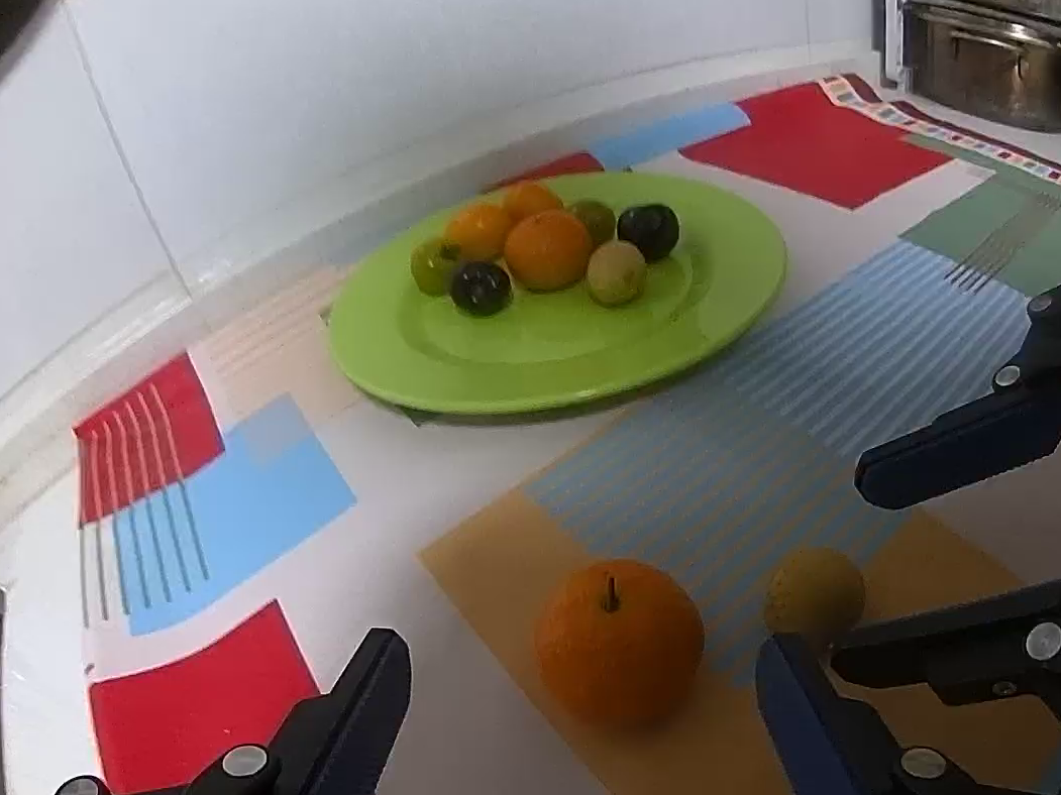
Which object, the orange seen at <619, 640> or the round lime-green plastic plate, has more distance to the camera? the round lime-green plastic plate
Jaw opening for the orange seen at <619, 640> in centimeters? ~3.8cm
How far apart, point to point, are the round lime-green plastic plate seen at <551, 348> and the orange seen at <619, 640> in centimeters? ~15.5cm
